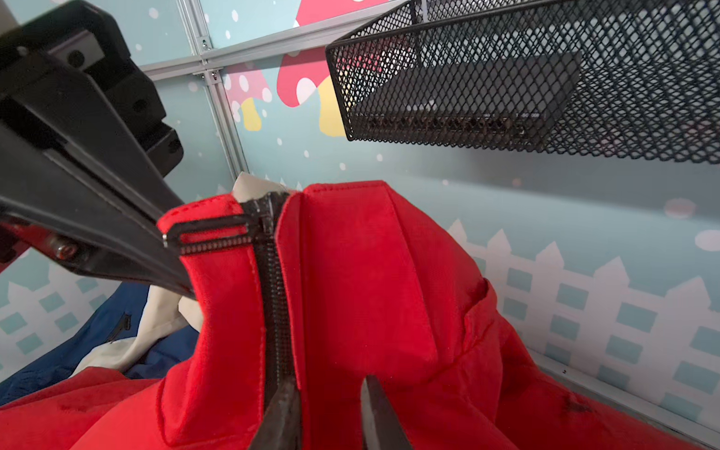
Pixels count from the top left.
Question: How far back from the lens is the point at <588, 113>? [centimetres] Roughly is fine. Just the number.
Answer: 20

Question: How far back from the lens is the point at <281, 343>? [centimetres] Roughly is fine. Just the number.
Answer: 10

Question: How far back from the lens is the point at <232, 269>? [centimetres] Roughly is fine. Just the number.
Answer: 9

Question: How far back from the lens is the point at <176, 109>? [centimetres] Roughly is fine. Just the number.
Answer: 66

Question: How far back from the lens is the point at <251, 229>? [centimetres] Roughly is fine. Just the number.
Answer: 10

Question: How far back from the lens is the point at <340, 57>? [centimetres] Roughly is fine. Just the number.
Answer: 27

